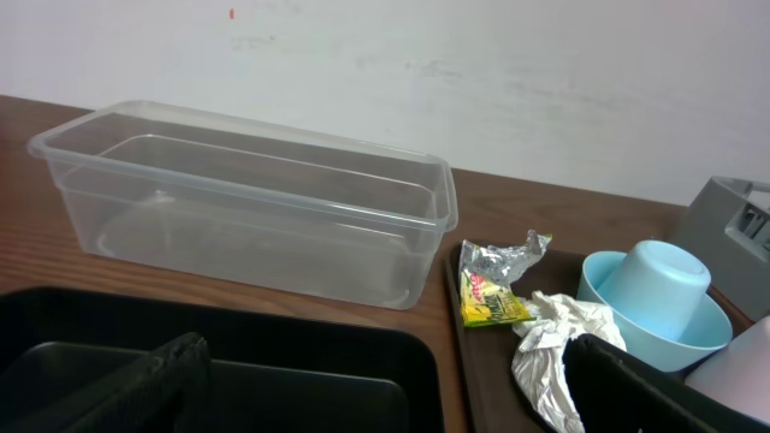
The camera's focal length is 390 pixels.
the white tissue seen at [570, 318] less than 140 millimeters from the end effector fingertips
Yes or no? -> no
